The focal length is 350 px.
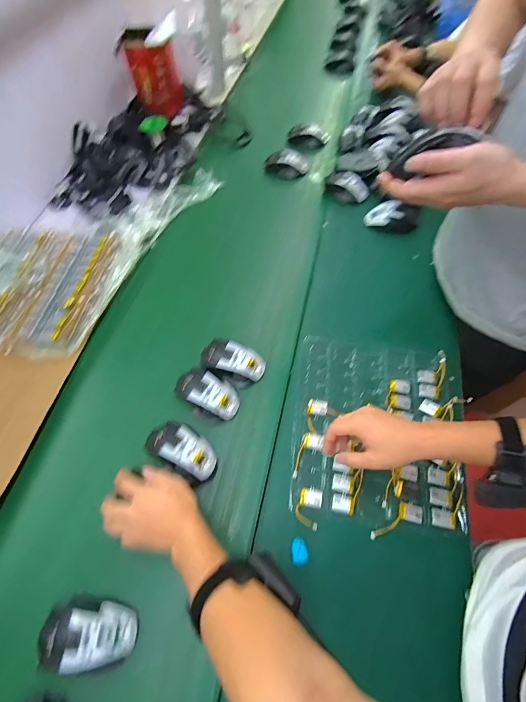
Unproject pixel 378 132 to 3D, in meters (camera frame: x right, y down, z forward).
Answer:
(0.341, -0.645, 1.042)

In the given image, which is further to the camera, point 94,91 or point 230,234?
point 94,91

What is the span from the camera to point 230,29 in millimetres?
1223

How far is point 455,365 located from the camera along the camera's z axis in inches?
25.81

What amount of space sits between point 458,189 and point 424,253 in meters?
0.398

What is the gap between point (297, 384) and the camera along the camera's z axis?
2.075ft

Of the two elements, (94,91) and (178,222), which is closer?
(178,222)

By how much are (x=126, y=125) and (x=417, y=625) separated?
51.55 inches

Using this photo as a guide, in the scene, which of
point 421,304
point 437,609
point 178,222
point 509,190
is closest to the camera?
point 509,190

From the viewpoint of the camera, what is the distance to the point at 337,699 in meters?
0.229

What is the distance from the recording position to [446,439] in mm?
417

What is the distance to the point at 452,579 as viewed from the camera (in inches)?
19.02

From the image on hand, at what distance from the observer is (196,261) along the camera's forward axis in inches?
32.38

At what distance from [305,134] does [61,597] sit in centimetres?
129.3

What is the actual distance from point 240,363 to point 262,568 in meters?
0.323

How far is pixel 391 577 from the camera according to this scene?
1.577ft

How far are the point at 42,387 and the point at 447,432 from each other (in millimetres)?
698

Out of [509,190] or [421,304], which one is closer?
[509,190]

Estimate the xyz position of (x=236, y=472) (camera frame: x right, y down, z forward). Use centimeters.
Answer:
(-4.5, 20.5, 59.4)

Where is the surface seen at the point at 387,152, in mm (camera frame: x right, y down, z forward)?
(337, -539, 957)

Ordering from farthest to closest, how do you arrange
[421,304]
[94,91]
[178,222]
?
[94,91] > [178,222] > [421,304]

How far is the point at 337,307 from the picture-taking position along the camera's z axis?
0.770 m
